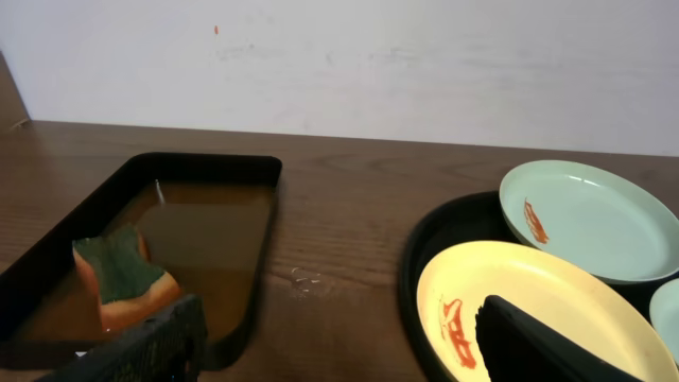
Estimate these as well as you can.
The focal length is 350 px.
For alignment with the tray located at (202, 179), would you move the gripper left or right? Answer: left
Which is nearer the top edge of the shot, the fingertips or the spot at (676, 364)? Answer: the fingertips
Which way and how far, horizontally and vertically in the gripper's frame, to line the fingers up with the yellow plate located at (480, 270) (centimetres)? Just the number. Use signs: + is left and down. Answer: [-13.4, 14.4]
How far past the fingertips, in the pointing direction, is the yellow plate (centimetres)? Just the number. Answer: 19.7
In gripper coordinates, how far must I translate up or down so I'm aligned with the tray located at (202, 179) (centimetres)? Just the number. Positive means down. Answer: 11.1
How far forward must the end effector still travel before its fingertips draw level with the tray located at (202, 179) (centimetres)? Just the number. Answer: 33.8
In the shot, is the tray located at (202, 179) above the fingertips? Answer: yes
